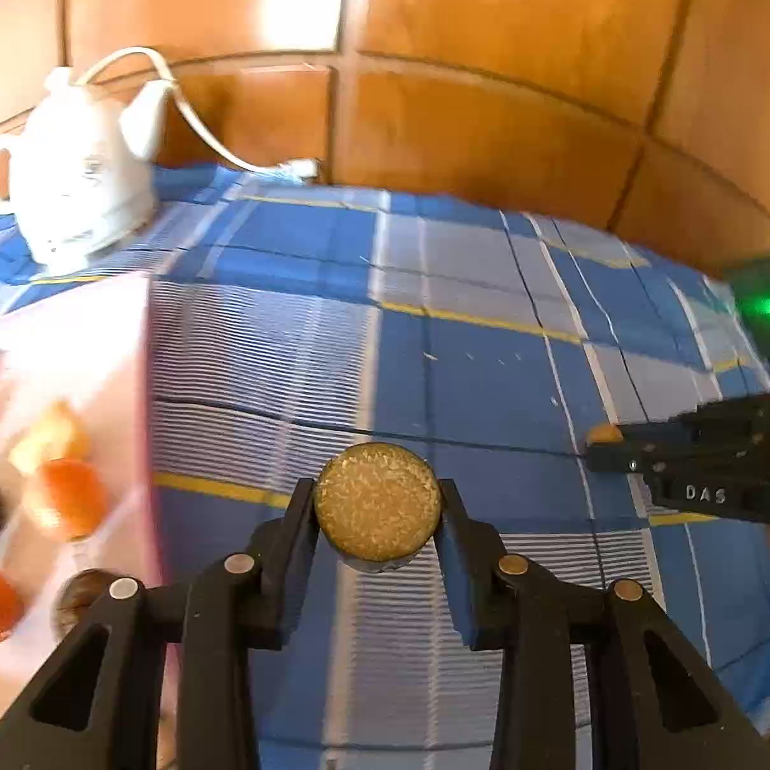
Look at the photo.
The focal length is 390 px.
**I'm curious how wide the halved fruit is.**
Approx. 0.03 m.

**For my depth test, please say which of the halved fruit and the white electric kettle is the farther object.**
The white electric kettle.

